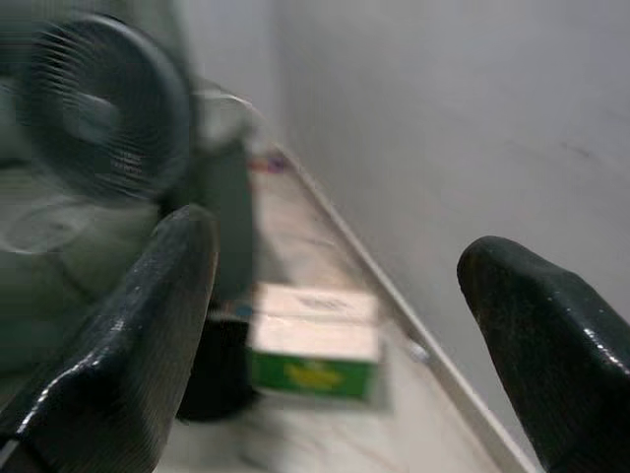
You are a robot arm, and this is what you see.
depth at point [515, 393] = 7.8 cm
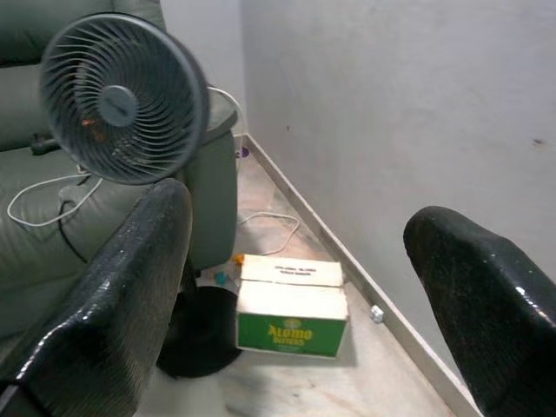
depth at point [94, 69] = 53.7 cm
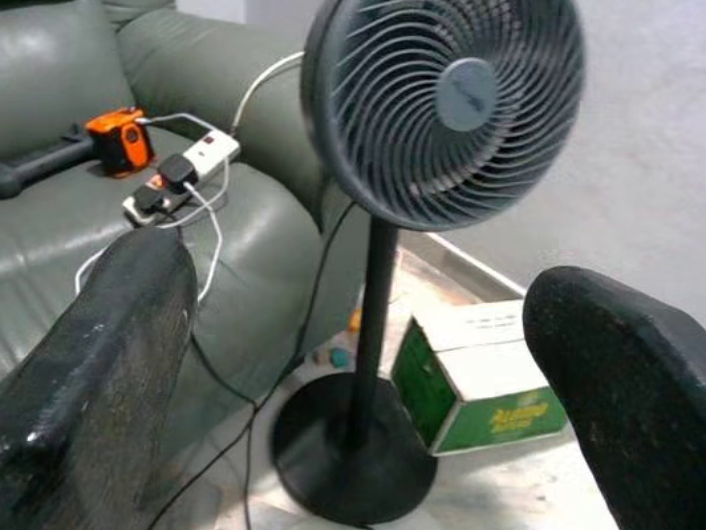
depth at point [39, 206] = 78.1 cm
